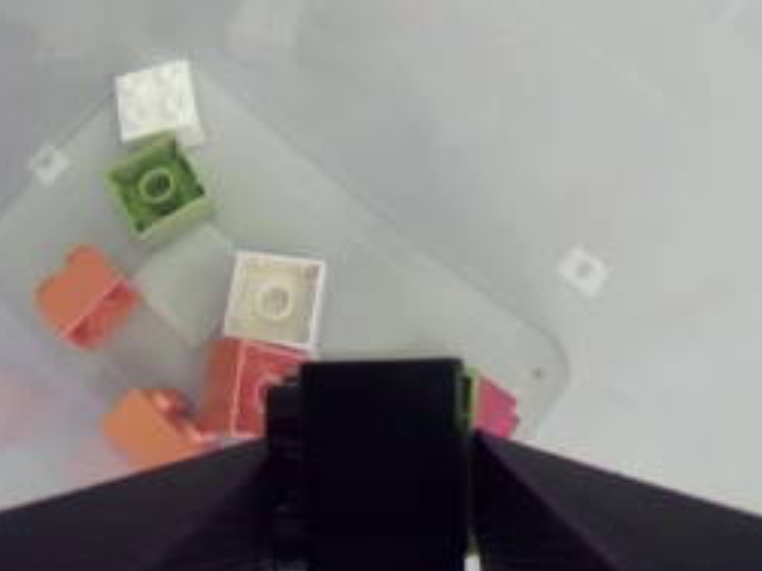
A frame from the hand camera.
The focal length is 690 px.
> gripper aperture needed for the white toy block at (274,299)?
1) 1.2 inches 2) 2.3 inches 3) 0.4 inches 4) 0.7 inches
1) 1.2 inches
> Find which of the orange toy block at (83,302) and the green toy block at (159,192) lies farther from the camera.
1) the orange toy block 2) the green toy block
2) the green toy block
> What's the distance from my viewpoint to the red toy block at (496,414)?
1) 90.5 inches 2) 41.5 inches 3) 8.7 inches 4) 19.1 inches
3) 8.7 inches
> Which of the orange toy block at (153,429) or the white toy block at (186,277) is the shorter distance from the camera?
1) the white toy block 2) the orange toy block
2) the orange toy block
